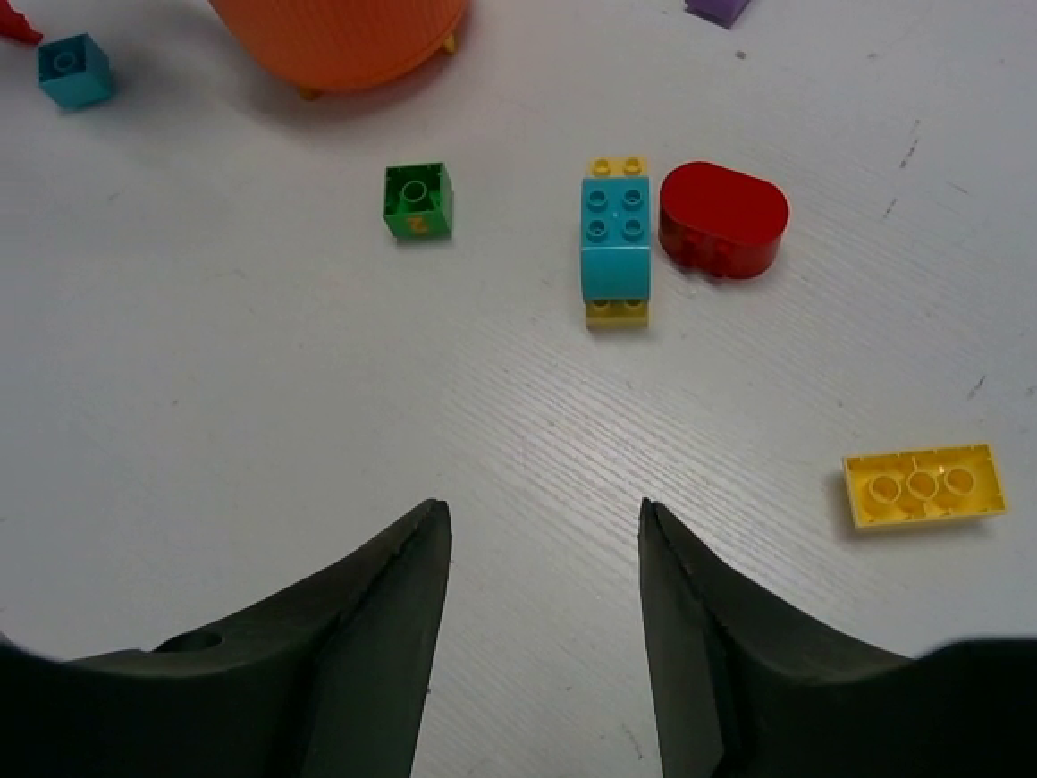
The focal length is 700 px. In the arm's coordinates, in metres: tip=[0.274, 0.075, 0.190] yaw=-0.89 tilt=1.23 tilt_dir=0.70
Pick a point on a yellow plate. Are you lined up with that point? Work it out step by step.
Yellow plate: pixel (921, 487)
Where the gripper would land if lowered straight down: (586, 610)
Offset right in the image ≈ 0.150 m
Offset up in the image ≈ 0.050 m
Image right, in the arm's axes = (cos(yaw), sin(yaw)) = (cos(-0.89), sin(-0.89)) = (0.629, -0.777)
Image up, in the arm's axes = (-sin(yaw), cos(yaw)) = (0.777, 0.629)
Move = offset right · image right + offset up · image up = 0.150 · (0.629, -0.777) + 0.050 · (0.777, 0.629) = (0.133, -0.085) m
New position = tip + move = (0.274, 0.075) + (0.133, -0.085) = (0.407, -0.010) m
Length of the move = √(0.133² + (-0.085)²) = 0.158 m
Lined up (within 0.02 m)? 0.158 ≥ 0.02, so no
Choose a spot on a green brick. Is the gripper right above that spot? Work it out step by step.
Green brick: pixel (419, 199)
Where the gripper would land if lowered straight down: (586, 610)
Offset right in the image ≈ -0.085 m
Offset up in the image ≈ 0.207 m
Image right, in the arm's axes = (cos(yaw), sin(yaw)) = (cos(-0.89), sin(-0.89)) = (0.629, -0.777)
Image up, in the arm's axes = (-sin(yaw), cos(yaw)) = (0.777, 0.629)
Move = offset right · image right + offset up · image up = -0.085 · (0.629, -0.777) + 0.207 · (0.777, 0.629) = (0.107, 0.196) m
New position = tip + move = (0.274, 0.075) + (0.107, 0.196) = (0.381, 0.271) m
Length of the move = √(0.107² + 0.196²) = 0.223 m
Lined up (within 0.02 m)? 0.223 ≥ 0.02, so no
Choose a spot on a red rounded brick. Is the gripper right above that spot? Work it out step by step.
Red rounded brick: pixel (725, 219)
Where the gripper would land if lowered straight down: (586, 610)
Offset right in the image ≈ 0.069 m
Offset up in the image ≈ 0.179 m
Image right, in the arm's axes = (cos(yaw), sin(yaw)) = (cos(-0.89), sin(-0.89)) = (0.629, -0.777)
Image up, in the arm's axes = (-sin(yaw), cos(yaw)) = (0.777, 0.629)
Move = offset right · image right + offset up · image up = 0.069 · (0.629, -0.777) + 0.179 · (0.777, 0.629) = (0.182, 0.059) m
New position = tip + move = (0.274, 0.075) + (0.182, 0.059) = (0.456, 0.134) m
Length of the move = √(0.182² + 0.059²) = 0.191 m
Lined up (within 0.02 m)? 0.191 ≥ 0.02, so no
